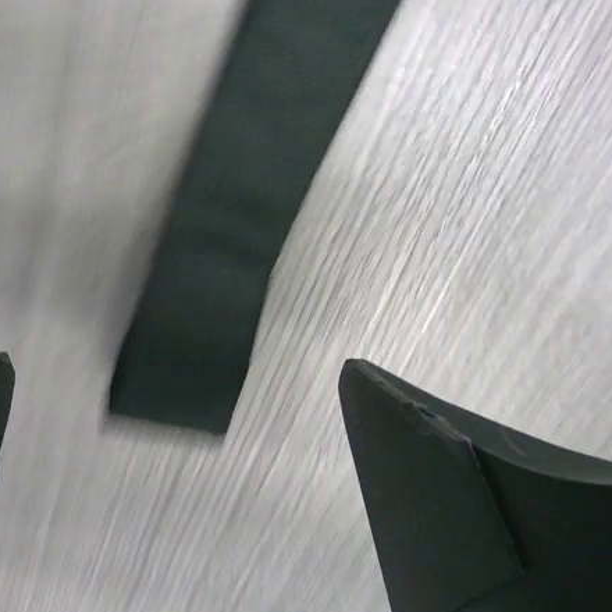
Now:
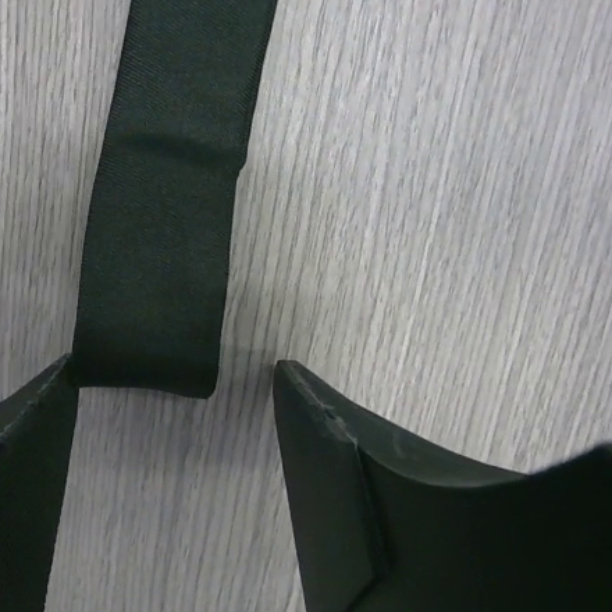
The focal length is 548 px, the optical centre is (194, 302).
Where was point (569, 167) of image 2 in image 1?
[544, 302]
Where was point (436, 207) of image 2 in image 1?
[429, 316]
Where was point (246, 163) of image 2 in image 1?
[279, 258]
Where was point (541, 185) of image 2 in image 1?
[519, 312]
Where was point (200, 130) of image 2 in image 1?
[245, 225]
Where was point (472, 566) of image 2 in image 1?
on the gripper
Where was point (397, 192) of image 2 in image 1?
[401, 300]
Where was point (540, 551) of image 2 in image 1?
on the gripper
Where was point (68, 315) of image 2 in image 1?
[99, 355]
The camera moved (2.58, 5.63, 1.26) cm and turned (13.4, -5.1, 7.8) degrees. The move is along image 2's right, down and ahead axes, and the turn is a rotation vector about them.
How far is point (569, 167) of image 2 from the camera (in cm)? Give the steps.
Match in image 1: (544, 302)
Lens distortion: small
Corrected for the turn = (544, 302) rotated by (-13.4, 5.1, -7.8) degrees = (630, 381)
Disparity in y = 381 − 167 = 214 px
Pixels from centre = 381 − 302 = 79 px
Depth = (focal length × move down − pixels from centre × move ahead) ÷ disparity = (548 × 5.63 − 79 × 1.26) ÷ 214 = (3085.24 − 99.54) ÷ 214 = 2985.7 ÷ 214 = 14.0 cm
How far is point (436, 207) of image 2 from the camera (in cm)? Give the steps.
Match in image 1: (429, 316)
Lens distortion: small
Corrected for the turn = (429, 316) rotated by (-13.4, 5.1, -7.8) degrees = (506, 412)
Disparity in y = 412 − 207 = 205 px
Pixels from centre = 412 − 302 = 110 px
Depth = (focal length × move down − pixels from centre × move ahead) ÷ disparity = (548 × 5.63 − 110 × 1.26) ÷ 205 = (3085.24 − 138.6) ÷ 205 = 2946.64 ÷ 205 = 14.4 cm
